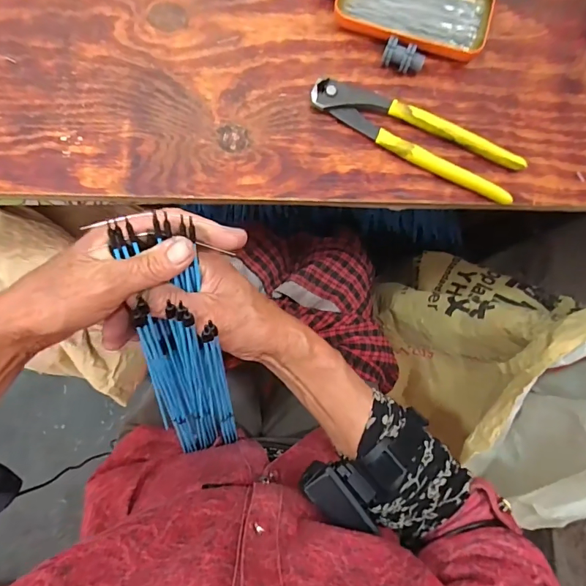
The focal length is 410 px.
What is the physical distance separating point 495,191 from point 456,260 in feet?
1.693

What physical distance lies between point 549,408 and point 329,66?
551 mm

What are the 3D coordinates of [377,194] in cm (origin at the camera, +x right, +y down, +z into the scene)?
(7.8, -8.9, 38.0)

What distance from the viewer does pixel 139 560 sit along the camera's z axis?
0.247 meters

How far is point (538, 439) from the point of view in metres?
0.604

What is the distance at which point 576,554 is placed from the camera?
1.007 m

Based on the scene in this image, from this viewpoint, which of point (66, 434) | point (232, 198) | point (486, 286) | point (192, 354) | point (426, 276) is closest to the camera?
point (232, 198)

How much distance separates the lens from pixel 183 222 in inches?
10.65

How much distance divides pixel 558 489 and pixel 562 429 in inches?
6.02

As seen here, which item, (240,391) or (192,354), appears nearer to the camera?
(192,354)

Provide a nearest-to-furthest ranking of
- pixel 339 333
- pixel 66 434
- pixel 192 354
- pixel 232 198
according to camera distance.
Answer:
pixel 232 198 < pixel 192 354 < pixel 339 333 < pixel 66 434

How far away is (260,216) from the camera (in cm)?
96.3

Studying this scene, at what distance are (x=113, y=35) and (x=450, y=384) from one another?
2.518 feet

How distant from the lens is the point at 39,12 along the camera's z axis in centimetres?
40.3

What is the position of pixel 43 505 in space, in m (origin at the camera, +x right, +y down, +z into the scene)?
(-0.674, 0.576, 1.106)

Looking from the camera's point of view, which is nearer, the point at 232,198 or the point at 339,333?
the point at 232,198

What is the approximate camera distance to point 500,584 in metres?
0.243

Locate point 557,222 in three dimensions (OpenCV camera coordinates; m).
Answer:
(0.631, -0.169, 0.997)

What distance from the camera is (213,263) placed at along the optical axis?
311 millimetres

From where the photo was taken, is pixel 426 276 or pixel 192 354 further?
pixel 426 276

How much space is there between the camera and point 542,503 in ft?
1.463

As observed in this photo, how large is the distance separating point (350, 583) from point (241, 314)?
0.185 metres

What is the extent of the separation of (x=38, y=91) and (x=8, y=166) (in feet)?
0.255
